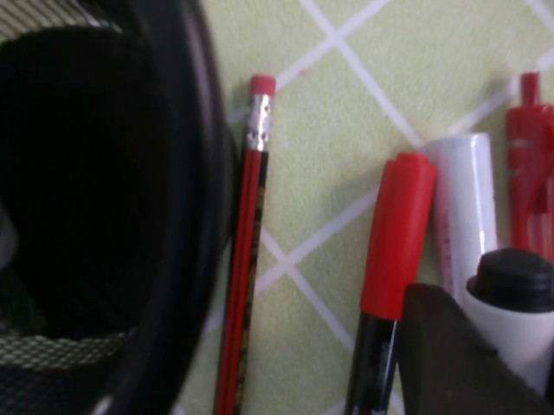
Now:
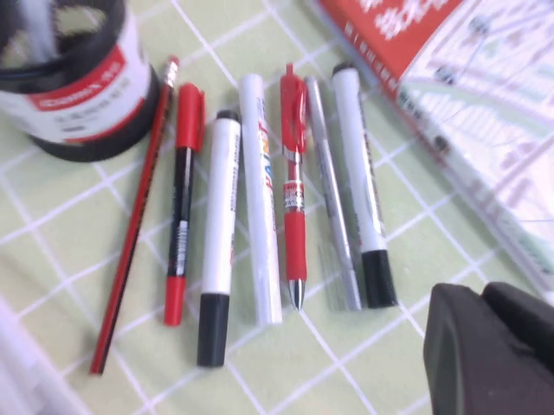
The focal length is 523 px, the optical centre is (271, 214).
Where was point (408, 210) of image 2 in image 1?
out of view
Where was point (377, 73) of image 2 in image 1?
out of view
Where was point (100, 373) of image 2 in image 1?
out of view
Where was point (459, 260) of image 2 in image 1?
out of view
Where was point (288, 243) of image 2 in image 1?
out of view
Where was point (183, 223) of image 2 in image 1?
out of view
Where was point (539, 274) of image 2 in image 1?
out of view
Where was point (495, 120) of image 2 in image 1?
out of view
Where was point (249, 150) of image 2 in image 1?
hidden
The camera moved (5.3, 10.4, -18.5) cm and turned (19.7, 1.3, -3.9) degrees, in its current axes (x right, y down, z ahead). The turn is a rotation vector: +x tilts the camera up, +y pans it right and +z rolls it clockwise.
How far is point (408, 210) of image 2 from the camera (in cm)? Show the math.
Same point in image 1: out of view, so can't triangulate
Estimated depth ≈ 30.4 cm
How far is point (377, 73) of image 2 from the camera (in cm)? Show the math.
Same point in image 1: out of view, so can't triangulate
Estimated depth ≈ 31.3 cm
